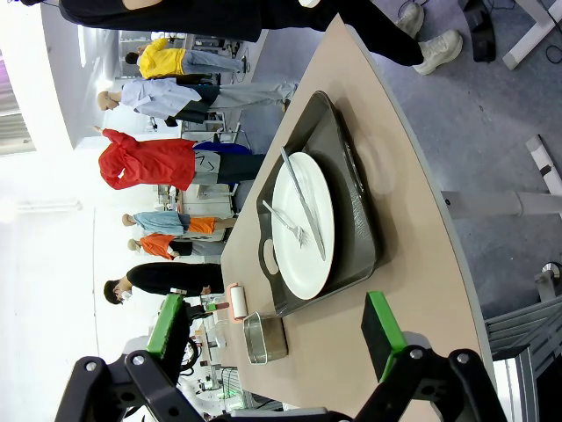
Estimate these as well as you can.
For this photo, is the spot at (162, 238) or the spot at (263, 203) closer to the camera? The spot at (263, 203)
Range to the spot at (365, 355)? 0.42 m
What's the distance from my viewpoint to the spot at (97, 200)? 4.22 m
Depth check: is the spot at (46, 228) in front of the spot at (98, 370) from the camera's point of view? No
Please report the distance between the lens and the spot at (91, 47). 3.70 m
